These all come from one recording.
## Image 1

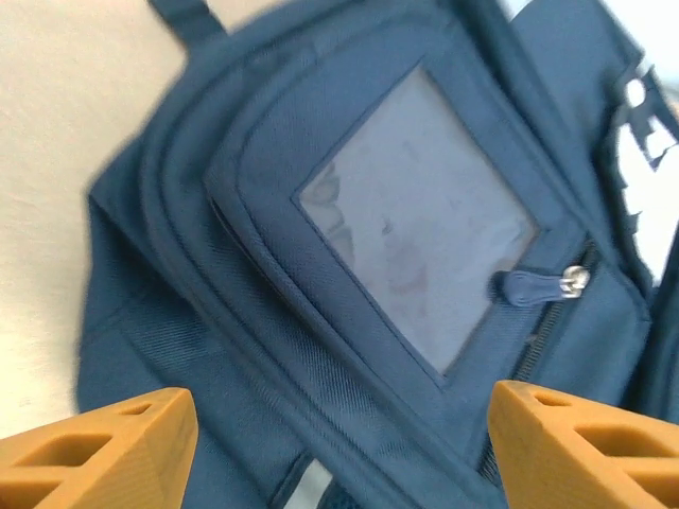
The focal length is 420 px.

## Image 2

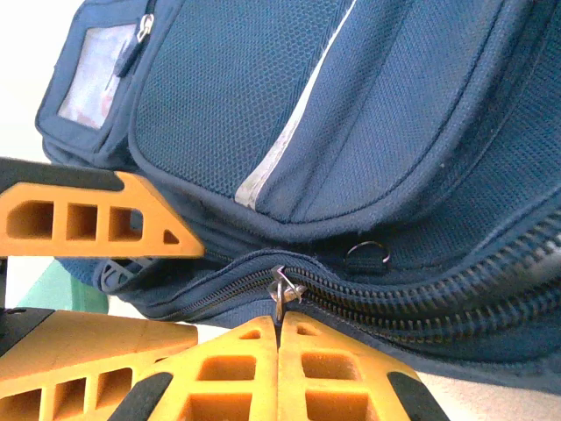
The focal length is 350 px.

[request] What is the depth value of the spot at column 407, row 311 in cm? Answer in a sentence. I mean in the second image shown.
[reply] It's roughly 8.5 centimetres from the lens.
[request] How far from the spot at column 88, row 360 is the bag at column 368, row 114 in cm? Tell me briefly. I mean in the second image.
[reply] Roughly 11.1 centimetres.
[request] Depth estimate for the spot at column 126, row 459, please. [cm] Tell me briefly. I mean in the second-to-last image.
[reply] 6.7 centimetres, roughly.
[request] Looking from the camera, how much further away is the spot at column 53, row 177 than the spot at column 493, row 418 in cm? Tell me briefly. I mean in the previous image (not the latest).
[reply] Roughly 7.1 centimetres.
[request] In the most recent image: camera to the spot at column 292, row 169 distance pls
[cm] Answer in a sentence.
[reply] I'd estimate 10.6 centimetres.
